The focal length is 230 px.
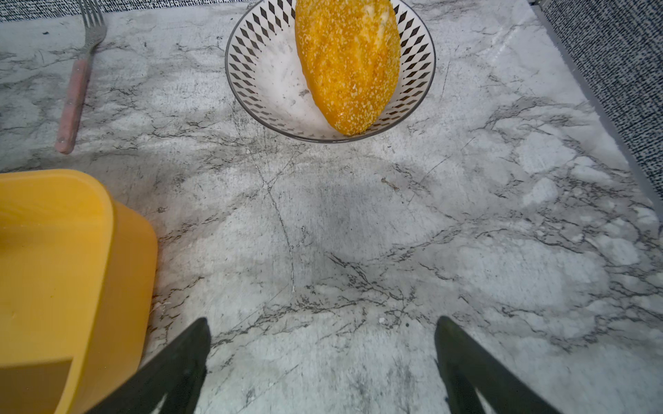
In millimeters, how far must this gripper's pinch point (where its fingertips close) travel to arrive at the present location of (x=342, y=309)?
98

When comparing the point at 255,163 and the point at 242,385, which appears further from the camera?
the point at 255,163

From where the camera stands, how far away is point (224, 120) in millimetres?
257

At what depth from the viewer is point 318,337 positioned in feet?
0.593

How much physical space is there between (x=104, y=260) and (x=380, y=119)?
0.763ft

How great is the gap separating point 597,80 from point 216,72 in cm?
49.7

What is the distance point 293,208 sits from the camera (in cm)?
21.9

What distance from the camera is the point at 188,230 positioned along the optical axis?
0.214 metres

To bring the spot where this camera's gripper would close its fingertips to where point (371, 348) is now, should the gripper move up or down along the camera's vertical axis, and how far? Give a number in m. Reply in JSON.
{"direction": "down", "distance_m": 0.054}

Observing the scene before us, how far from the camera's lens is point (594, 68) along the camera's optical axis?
1.018 feet

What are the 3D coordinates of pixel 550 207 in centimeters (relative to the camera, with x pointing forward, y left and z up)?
(21.2, -20.9, -0.6)

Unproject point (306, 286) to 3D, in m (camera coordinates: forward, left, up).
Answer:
(0.194, 0.014, -0.066)

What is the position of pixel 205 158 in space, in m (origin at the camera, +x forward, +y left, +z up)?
(0.240, 0.122, 0.041)

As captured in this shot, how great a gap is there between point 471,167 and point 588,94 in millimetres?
169

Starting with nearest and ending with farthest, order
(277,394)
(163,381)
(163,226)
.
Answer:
(163,381) → (277,394) → (163,226)

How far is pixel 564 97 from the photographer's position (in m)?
0.256

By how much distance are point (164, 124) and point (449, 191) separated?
0.306 metres

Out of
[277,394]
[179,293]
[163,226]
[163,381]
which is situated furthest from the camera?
[163,226]

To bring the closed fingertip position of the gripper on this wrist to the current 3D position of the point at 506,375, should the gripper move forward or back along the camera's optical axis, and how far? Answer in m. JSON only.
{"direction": "back", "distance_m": 0.030}

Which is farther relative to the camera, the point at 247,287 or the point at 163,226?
the point at 163,226

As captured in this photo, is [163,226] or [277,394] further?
[163,226]

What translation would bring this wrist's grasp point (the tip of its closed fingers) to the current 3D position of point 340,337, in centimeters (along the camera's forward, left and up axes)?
(8.5, -1.3, -4.8)

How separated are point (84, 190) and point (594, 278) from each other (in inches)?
15.87

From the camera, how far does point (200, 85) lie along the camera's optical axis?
0.276 meters

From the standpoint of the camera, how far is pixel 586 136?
23.8cm

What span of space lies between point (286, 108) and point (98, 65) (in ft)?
0.847

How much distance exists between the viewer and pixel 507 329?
179 mm
